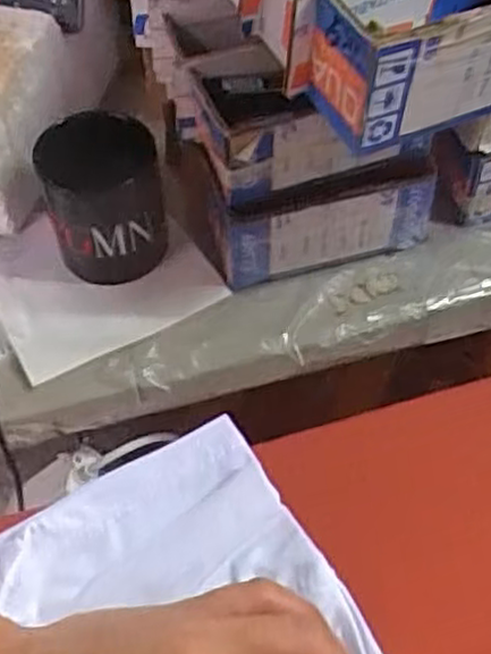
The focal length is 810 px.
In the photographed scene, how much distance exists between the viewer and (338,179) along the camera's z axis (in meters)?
0.56

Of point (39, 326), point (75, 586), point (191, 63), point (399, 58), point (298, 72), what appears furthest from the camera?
point (39, 326)

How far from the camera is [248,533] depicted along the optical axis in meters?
0.36

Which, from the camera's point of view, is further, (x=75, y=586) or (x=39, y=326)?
(x=39, y=326)

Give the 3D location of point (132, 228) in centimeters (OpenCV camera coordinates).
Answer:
(-7.8, -6.7, 55.8)

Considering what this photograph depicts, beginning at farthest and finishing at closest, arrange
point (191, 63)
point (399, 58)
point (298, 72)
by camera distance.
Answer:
point (191, 63) → point (298, 72) → point (399, 58)

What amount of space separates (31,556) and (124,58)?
20.51 inches

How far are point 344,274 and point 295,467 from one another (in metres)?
0.26

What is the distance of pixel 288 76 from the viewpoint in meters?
0.45

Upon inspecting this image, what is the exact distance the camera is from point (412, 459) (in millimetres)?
360

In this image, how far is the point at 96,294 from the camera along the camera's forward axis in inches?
23.63

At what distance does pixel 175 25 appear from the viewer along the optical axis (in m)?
0.56

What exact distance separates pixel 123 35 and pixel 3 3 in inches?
5.06

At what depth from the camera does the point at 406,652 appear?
337 mm

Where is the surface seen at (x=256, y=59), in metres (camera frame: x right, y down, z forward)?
(0.007, -0.175, 0.523)

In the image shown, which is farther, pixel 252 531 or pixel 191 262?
pixel 191 262

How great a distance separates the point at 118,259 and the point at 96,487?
24.8cm

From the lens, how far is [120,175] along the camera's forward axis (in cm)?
53.6

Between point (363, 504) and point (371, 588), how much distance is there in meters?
0.04

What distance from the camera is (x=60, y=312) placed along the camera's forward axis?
591 mm

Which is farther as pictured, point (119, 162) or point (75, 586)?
point (119, 162)

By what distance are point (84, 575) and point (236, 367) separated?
0.24 meters

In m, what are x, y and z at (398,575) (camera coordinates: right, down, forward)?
(0.065, 0.105, 0.345)
